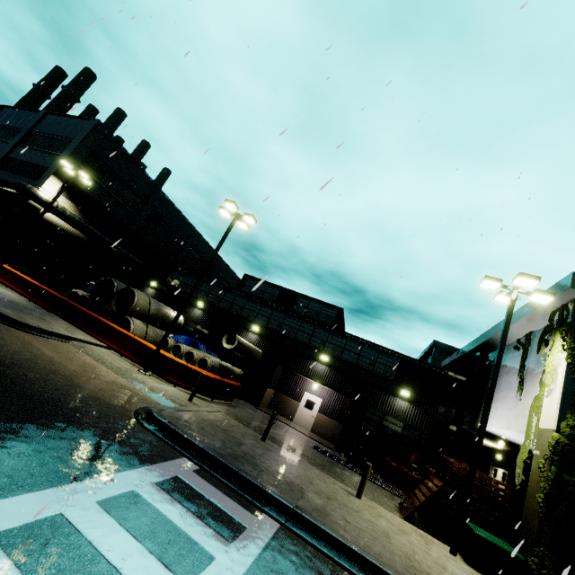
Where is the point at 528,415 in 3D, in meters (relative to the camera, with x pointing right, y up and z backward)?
(10.20, -5.41, -12.16)

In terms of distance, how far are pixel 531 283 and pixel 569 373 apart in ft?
11.0

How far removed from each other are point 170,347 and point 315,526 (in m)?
14.7

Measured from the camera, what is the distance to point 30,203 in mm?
22188

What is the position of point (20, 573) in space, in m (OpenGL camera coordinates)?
(-2.72, -2.92, -2.93)

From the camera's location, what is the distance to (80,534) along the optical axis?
3721mm

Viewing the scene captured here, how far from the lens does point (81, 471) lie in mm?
4949

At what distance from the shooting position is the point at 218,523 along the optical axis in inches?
211

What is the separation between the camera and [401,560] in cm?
692

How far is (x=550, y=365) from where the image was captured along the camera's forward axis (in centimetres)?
1074

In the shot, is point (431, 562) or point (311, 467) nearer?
point (431, 562)

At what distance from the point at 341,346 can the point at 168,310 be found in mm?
13609

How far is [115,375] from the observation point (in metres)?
11.9

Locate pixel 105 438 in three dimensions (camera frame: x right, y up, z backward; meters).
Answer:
(-4.07, -3.38, -6.43)

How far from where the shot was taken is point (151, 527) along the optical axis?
4434 mm

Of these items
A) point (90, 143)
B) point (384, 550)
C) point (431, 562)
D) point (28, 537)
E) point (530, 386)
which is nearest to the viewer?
point (28, 537)

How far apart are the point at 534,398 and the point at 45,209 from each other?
32063 millimetres

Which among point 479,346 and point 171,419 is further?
point 479,346

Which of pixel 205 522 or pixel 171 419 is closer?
pixel 205 522

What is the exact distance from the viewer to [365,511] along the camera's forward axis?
9.20m

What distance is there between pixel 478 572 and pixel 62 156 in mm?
34289

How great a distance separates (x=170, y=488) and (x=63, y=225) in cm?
2722

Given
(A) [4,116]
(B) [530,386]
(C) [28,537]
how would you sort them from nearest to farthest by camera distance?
(C) [28,537] < (B) [530,386] < (A) [4,116]
